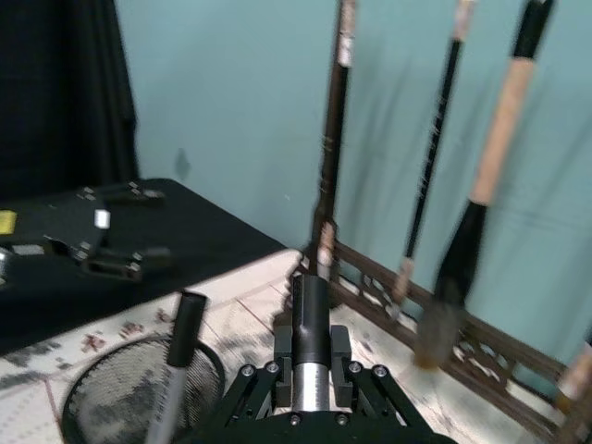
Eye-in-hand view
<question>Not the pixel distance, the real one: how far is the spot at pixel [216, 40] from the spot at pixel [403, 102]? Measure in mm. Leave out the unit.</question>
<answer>344</answer>
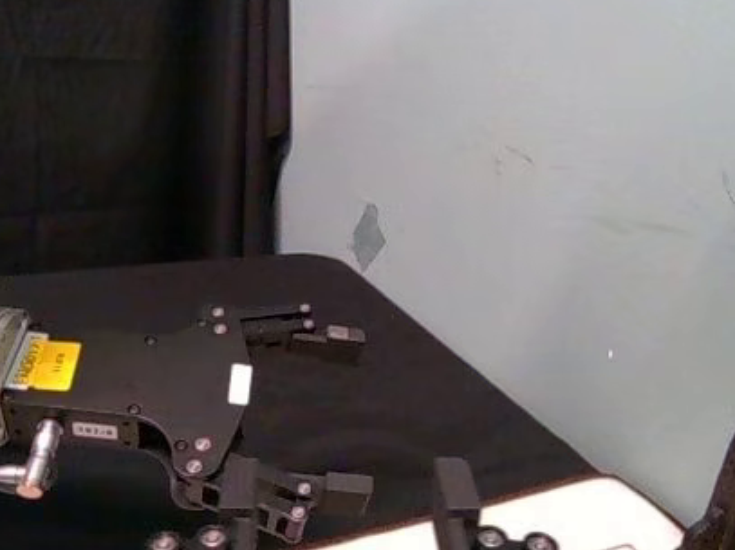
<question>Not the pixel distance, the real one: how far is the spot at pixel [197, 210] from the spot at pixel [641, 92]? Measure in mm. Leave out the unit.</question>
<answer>687</answer>
